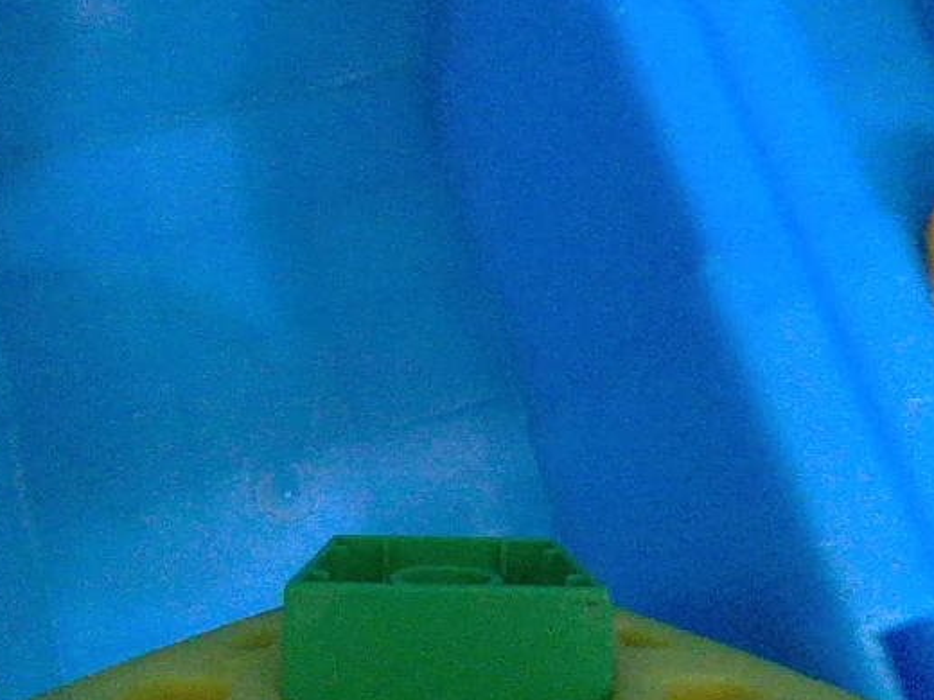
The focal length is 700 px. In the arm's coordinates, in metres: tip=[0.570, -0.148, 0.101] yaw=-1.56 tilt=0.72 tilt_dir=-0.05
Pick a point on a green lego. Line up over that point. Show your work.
Green lego: at (446, 684)
Spot straight below the gripper: (442, 643)
Error right in the image ≈ -0.001 m
Error up in the image ≈ -0.001 m
Image right, in the arm's axes = (cos(yaw), sin(yaw)) = (cos(-1.56), sin(-1.56)) = (0.011, -1.000)
Image up, in the arm's axes = (-sin(yaw), cos(yaw)) = (1.000, 0.011)
Move = error right * image right + error up * image up = -0.001 * (0.011, -1.000) + (-0.001) * (1.000, 0.011) = (-0.001, 0.001) m
New position = tip + move = (0.570, -0.148) + (-0.001, 0.001) = (0.569, -0.147) m
Distance to move = sqrt((-0.001)^2 + 0.001^2) = 0.001 m
Lined up before moving (within 0.02 m)? 0.001 < 0.02, so yes
